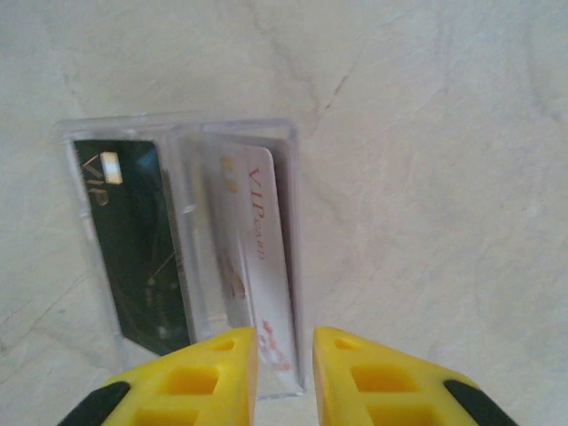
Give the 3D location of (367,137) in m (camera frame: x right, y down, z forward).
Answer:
(0.044, -0.039, 0.174)

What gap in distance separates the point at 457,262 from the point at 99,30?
0.726 feet

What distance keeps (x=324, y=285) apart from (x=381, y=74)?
0.370 feet

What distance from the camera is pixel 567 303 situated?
253mm

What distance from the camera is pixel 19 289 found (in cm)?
15.6

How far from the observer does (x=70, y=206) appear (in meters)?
0.150

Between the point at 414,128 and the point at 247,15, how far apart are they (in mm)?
98

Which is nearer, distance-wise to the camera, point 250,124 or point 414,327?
point 250,124

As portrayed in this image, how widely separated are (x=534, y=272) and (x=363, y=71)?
0.186 m

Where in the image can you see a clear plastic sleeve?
(177, 133)

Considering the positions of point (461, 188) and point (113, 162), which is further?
point (461, 188)

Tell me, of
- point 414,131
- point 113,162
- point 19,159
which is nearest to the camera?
point 113,162

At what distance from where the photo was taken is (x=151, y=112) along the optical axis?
14.6 centimetres

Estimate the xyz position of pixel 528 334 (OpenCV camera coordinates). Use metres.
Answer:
(0.182, 0.088, 0.253)

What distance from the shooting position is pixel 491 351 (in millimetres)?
249

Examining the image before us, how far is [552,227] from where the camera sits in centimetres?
22.5

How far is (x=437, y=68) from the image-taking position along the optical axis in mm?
172

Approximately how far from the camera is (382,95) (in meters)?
0.169

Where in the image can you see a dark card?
[132, 240]
